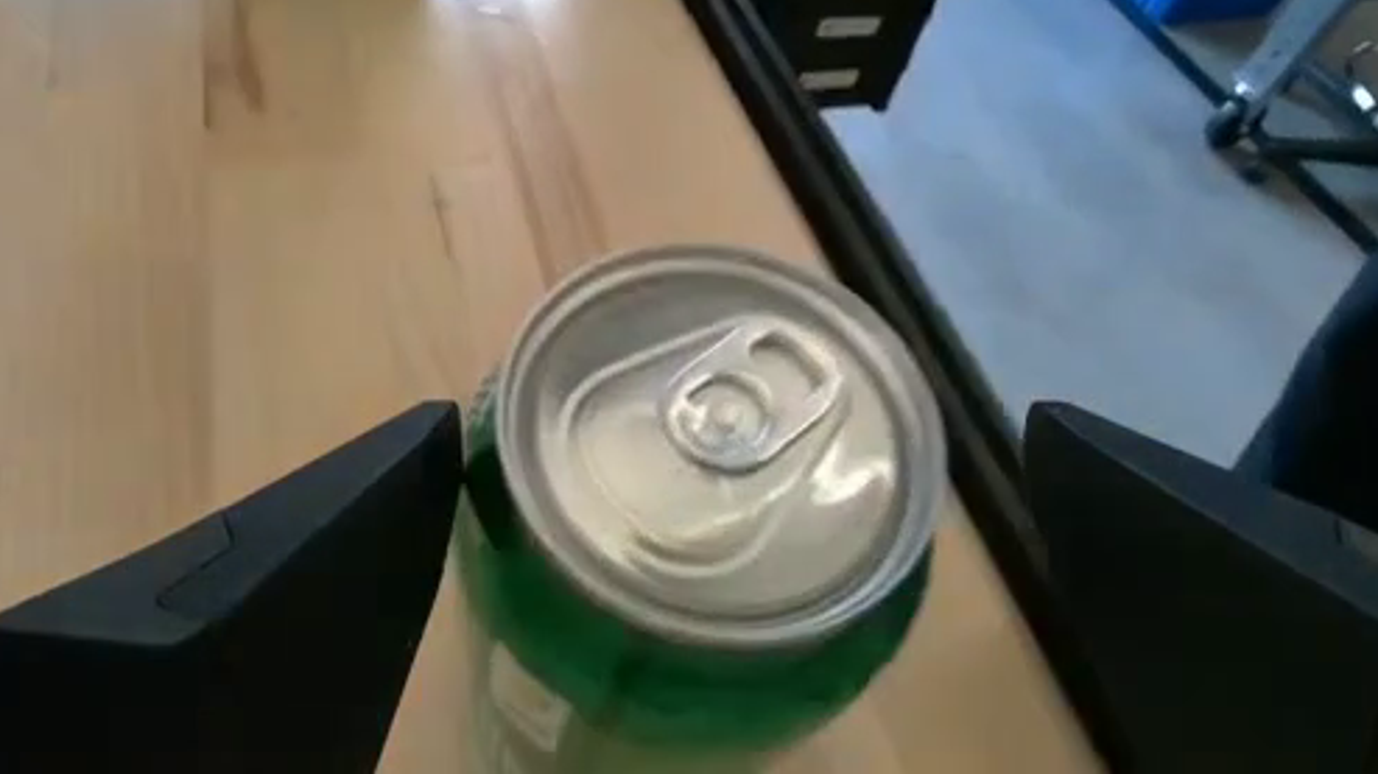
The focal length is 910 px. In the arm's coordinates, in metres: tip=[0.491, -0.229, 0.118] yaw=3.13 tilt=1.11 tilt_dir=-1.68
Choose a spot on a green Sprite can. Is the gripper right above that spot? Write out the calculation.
Green Sprite can: pixel (705, 434)
Going straight down, the gripper lands at: (737, 438)
Offset right in the picture: about -0.005 m
Offset up in the picture: about -0.002 m
Picture right, in the arm's axes = (cos(yaw), sin(yaw)) = (cos(3.13), sin(3.13)) = (-1.000, 0.012)
Picture up, in the arm's axes = (-sin(yaw), cos(yaw)) = (-0.012, -1.000)
Move = offset right * picture right + offset up * picture up = -0.005 * (-1.000, 0.012) + (-0.002) * (-0.012, -1.000) = (0.005, 0.002) m
New position = tip + move = (0.491, -0.229) + (0.005, 0.002) = (0.496, -0.227) m
Distance to move = sqrt(0.005^2 + 0.002^2) = 0.005 m
Lined up (within 0.02 m)? 0.005 < 0.02, so yes
